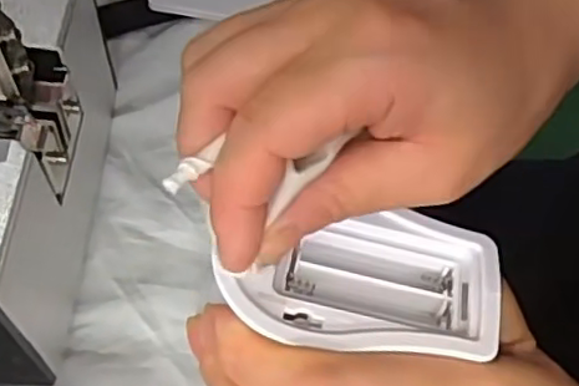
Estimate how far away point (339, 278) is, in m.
0.224
